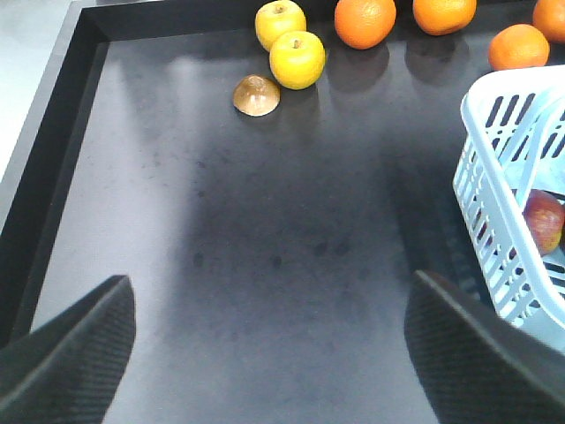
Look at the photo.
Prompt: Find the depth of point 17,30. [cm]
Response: 81.1 cm

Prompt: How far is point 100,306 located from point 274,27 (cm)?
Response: 61.6 cm

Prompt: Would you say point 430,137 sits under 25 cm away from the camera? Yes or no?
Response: no

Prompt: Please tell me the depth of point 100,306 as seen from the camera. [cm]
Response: 10.2 cm

